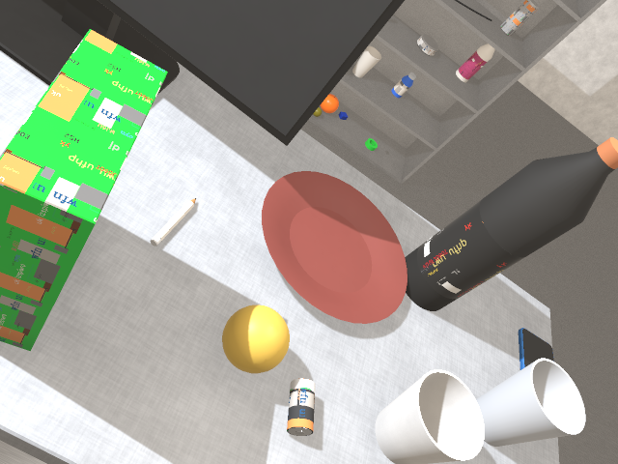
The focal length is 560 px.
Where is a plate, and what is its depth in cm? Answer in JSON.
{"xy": [334, 246], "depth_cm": 72.8}
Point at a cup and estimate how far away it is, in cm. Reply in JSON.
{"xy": [440, 418], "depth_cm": 62.2}
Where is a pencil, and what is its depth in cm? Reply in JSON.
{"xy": [173, 222], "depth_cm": 60.3}
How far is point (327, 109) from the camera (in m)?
2.34
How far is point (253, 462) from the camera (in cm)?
51.9
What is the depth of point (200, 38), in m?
0.61
